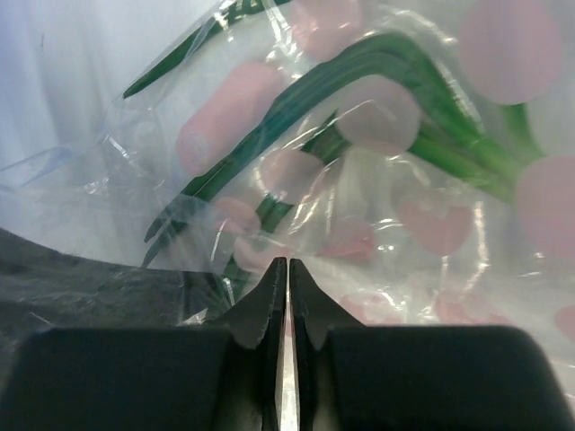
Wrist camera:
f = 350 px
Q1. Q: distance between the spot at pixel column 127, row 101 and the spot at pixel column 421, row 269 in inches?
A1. 6.4 inches.

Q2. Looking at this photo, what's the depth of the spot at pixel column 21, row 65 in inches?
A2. 8.3 inches.

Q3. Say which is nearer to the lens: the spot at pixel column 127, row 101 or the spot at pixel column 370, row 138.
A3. The spot at pixel column 370, row 138.

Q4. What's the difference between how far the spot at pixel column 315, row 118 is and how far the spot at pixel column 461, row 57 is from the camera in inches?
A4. 1.0 inches.

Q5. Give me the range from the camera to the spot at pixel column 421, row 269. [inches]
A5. 5.4 inches.

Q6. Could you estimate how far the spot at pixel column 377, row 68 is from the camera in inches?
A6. 4.7 inches.

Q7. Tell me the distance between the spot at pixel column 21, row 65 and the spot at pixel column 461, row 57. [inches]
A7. 9.6 inches.

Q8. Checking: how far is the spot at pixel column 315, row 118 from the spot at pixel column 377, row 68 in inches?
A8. 1.1 inches.

